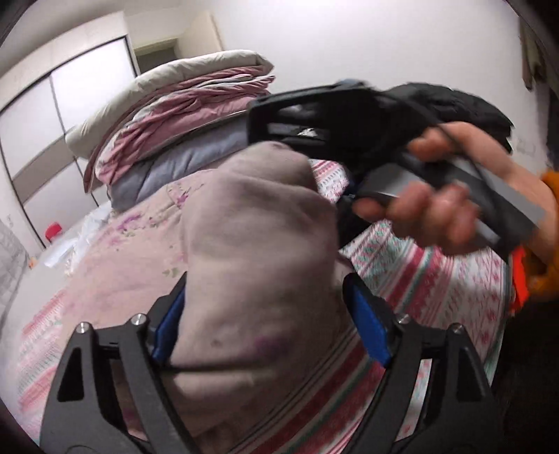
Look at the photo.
The point at <173, 70> is how far from the camera?
About 22.5 inches
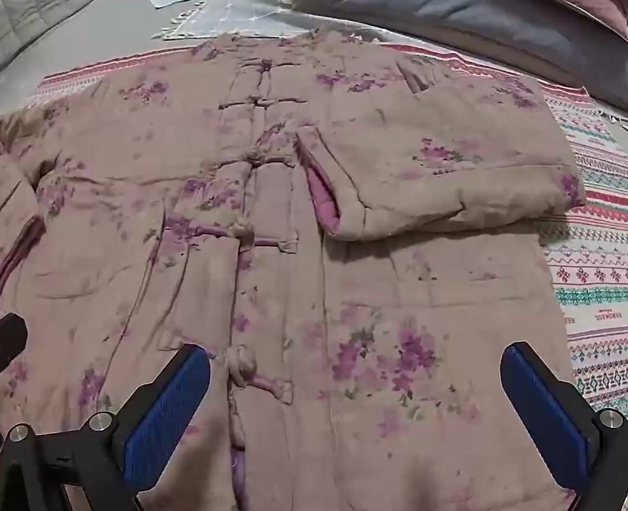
The point at <334, 39> is how far from the camera?
About 17.5 inches
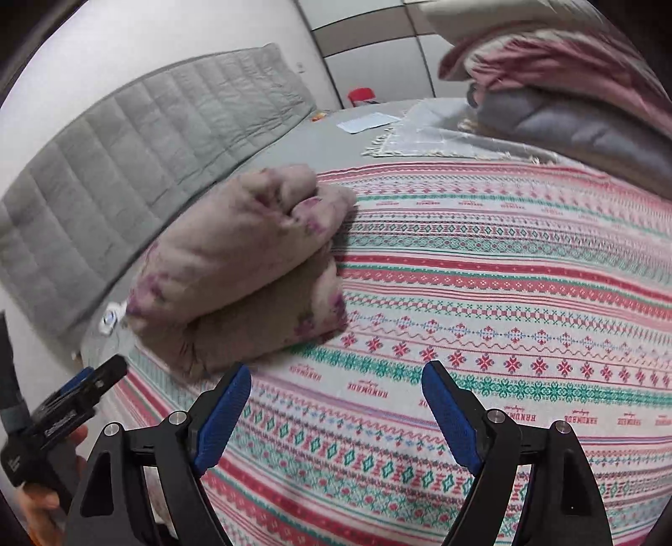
The point at <221, 250> is how far from the camera?
About 7.6 inches
